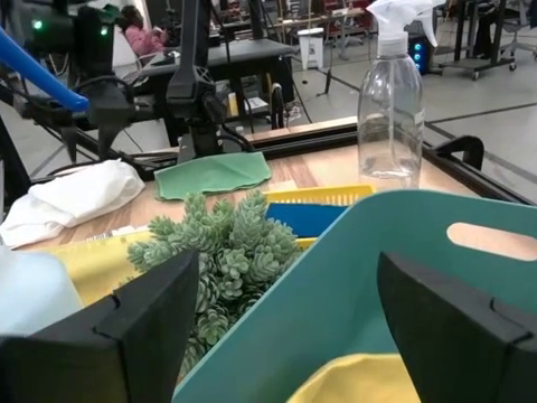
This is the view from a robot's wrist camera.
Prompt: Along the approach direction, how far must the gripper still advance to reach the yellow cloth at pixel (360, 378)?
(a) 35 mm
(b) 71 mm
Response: b

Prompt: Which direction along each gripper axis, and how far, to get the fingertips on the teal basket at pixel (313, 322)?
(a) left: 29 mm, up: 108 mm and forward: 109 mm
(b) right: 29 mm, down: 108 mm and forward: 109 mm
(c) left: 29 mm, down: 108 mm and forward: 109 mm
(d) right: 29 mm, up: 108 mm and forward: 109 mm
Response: b

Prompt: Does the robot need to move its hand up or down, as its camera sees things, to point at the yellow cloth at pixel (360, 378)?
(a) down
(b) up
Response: a

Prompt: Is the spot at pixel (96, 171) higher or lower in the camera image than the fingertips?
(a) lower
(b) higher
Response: b

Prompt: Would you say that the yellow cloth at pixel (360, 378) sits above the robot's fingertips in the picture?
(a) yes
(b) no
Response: b

